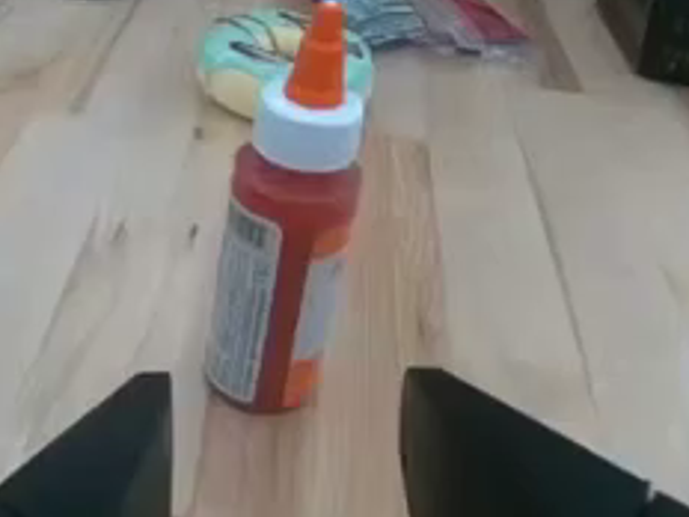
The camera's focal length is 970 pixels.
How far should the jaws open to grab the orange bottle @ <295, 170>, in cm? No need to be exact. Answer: Probably around 3cm.
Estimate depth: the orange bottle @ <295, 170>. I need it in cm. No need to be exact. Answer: Roughly 24cm from the viewpoint.
